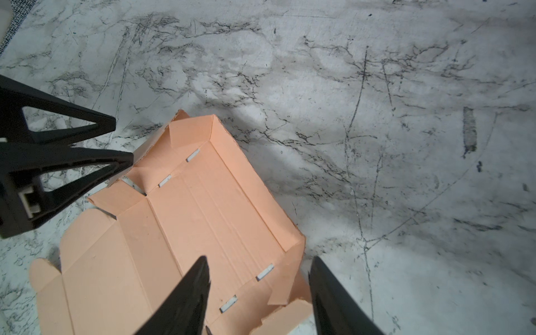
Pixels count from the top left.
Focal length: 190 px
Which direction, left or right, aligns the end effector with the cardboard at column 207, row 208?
To reach the cardboard at column 207, row 208, the hand has to go left.
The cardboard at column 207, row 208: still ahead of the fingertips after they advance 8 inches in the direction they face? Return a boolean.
False
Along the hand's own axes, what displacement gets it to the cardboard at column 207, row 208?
In the gripper frame, the offset from the fingertips to the cardboard at column 207, row 208 is 2.4 inches left, 1.9 inches down and 4.0 inches forward.
